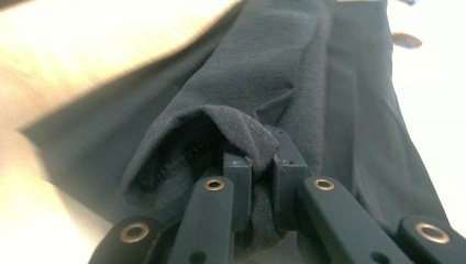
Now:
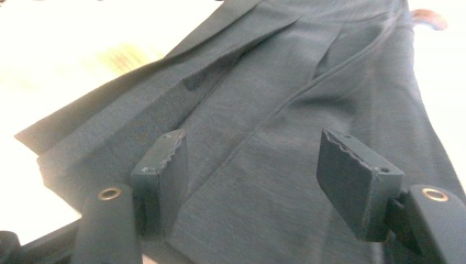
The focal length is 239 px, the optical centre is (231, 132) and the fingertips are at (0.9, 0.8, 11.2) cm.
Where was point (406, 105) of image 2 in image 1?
[383, 114]
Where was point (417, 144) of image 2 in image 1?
[391, 146]
